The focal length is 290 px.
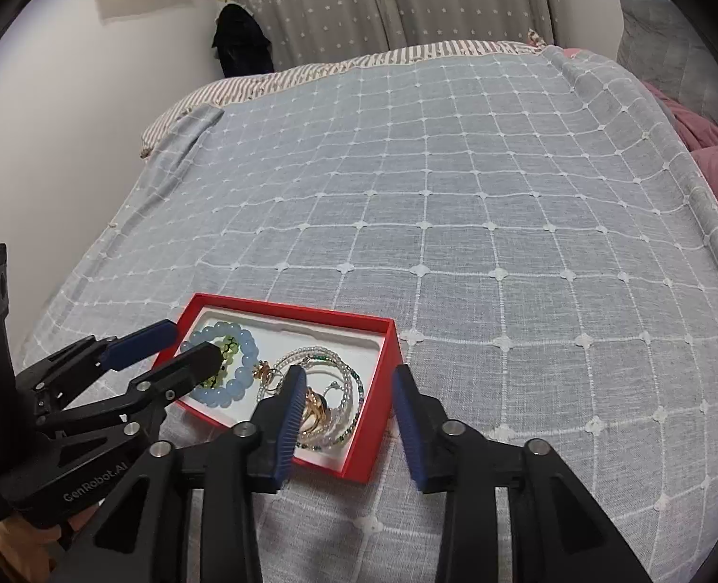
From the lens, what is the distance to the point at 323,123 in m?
0.67

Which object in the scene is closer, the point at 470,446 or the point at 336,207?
the point at 470,446

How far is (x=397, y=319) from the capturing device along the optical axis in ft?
0.88

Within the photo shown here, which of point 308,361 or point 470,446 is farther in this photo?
point 308,361

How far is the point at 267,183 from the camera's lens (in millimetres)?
544

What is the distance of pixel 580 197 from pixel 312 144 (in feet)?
1.86

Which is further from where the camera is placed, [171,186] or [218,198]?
[171,186]

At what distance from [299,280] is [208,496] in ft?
0.96

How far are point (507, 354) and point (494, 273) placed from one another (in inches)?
3.64

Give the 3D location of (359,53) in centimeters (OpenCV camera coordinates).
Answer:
(2.2, -231.9, 212.6)

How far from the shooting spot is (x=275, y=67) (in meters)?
2.20

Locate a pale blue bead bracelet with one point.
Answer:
[246,363]

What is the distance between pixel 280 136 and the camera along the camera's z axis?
0.71 meters

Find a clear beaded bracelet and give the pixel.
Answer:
(345, 382)

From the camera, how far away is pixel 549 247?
0.28 metres

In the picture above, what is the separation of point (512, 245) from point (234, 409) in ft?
1.06

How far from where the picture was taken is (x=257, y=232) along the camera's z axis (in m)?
0.42

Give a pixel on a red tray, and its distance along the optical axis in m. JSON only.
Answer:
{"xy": [381, 368], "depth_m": 0.176}

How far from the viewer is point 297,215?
42.8 centimetres

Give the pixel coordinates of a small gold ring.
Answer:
[267, 373]

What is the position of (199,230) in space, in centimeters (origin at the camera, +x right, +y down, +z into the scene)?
(-30.5, -11.9, 49.1)

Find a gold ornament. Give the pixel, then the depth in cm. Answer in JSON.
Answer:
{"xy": [317, 406], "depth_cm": 17.8}
